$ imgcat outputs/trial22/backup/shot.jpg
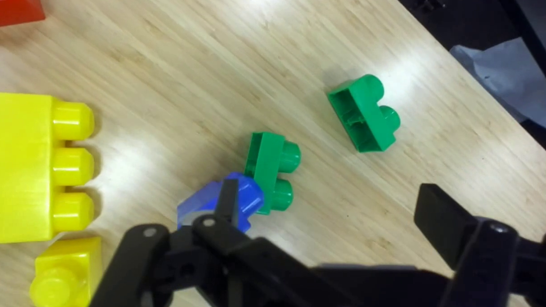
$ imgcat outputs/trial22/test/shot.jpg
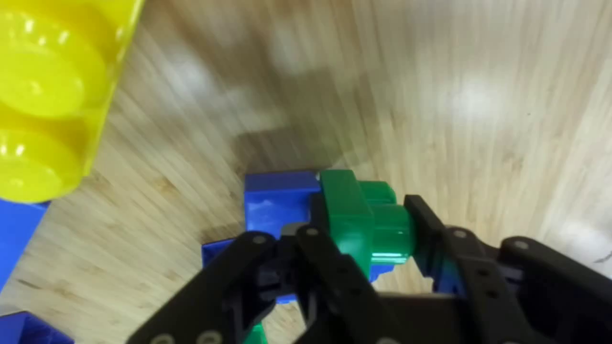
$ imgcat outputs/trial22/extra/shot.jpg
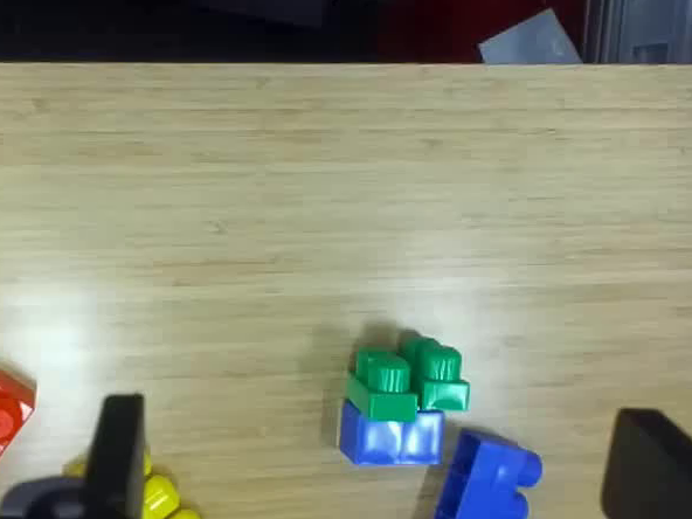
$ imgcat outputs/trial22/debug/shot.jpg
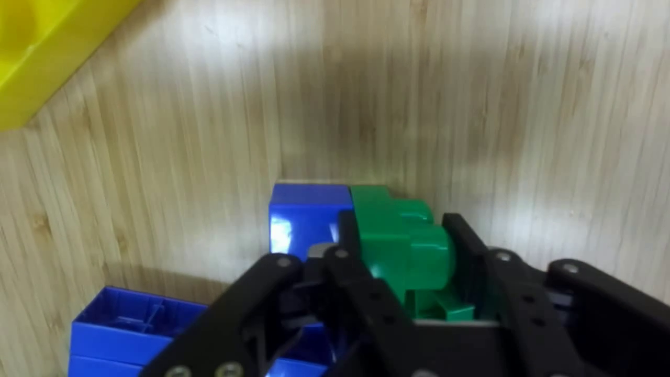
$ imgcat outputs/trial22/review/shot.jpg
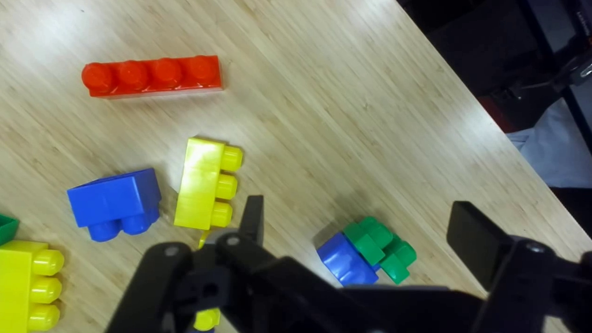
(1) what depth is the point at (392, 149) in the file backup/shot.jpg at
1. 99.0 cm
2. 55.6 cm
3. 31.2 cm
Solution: 3. 31.2 cm
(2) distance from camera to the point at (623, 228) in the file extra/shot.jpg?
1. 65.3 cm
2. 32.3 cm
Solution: 1. 65.3 cm
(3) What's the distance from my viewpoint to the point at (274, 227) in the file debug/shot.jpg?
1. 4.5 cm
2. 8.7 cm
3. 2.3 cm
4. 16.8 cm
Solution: 4. 16.8 cm
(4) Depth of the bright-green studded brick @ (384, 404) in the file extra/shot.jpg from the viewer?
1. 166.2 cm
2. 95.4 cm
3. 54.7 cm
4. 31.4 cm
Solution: 3. 54.7 cm
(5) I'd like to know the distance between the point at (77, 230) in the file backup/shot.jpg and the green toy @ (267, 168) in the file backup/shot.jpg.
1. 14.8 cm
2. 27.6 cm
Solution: 1. 14.8 cm
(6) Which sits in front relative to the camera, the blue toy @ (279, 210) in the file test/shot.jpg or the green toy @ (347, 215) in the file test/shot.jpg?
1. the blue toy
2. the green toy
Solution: 2. the green toy
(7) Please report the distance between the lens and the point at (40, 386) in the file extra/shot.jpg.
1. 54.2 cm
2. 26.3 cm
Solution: 1. 54.2 cm
